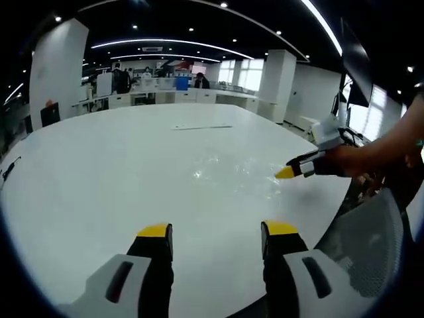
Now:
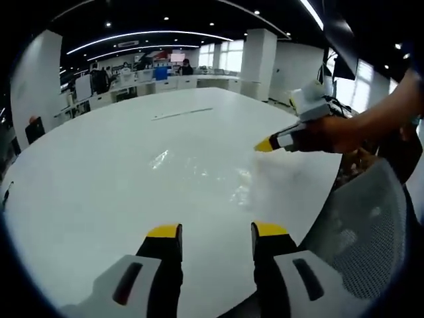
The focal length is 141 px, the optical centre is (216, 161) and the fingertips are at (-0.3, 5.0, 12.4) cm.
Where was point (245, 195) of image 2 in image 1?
[257, 210]
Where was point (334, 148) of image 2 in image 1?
[345, 173]
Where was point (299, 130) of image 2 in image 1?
[318, 157]
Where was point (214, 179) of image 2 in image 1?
[227, 193]
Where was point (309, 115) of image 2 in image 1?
[326, 145]
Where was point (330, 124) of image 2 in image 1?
[342, 152]
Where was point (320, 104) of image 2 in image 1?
[335, 136]
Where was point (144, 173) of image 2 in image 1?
[157, 179]
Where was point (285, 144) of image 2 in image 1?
[307, 170]
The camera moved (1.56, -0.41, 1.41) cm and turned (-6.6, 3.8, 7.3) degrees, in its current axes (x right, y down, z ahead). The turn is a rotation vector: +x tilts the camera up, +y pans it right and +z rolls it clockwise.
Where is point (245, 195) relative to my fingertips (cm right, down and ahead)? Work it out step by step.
In image 1: (257, 210)
Lens distortion: small
With the camera's turn undone = (257, 210) rotated by (6.6, -3.8, -7.3) degrees = (251, 187)
Parallax in y = 187 − 195 = -8 px, too small to triangulate
Depth ≈ 25.3 cm
Right of the camera ≈ 5.4 cm
Down from the camera ≈ 6.5 cm
From the fingertips = (right, down, depth) − fingertips = (5.4, 6.5, 25.3) − (-0.3, 5.0, 12.4) = (5.7, 1.5, 12.9) cm
Between the fingers? no
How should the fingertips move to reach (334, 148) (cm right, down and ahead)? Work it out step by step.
In image 1: (345, 173)
Lens distortion: too large to triangulate
Depth ≈ 20.5 cm
Right of the camera ≈ 23.6 cm
Down from the camera ≈ -2.4 cm
From the fingertips = (right, down, depth) − fingertips = (23.6, -2.4, 20.5) − (-0.3, 5.0, 12.4) = (23.9, -7.4, 8.1) cm
Between the fingers? no
